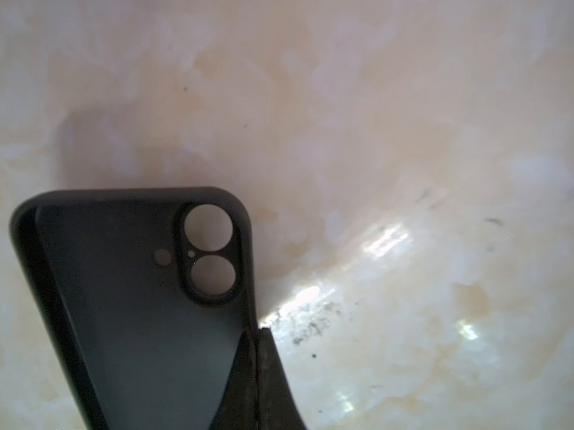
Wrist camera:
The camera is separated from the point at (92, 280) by 94 millimetres.
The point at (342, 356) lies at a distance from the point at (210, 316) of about 62 millimetres.
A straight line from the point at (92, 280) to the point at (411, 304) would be 134 millimetres long.
